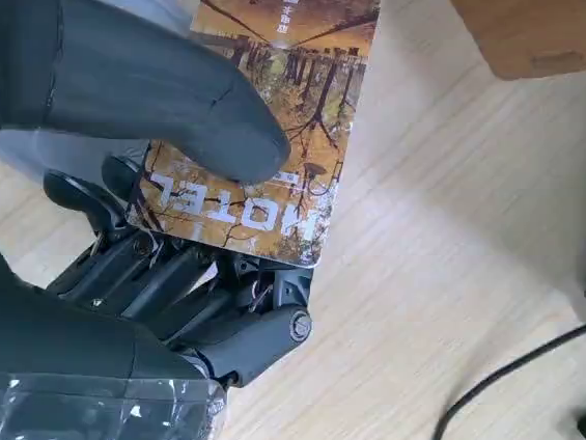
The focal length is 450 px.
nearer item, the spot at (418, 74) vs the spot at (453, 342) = The spot at (418, 74).
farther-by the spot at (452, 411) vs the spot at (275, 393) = 4 cm.
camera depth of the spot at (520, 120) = 24 cm.
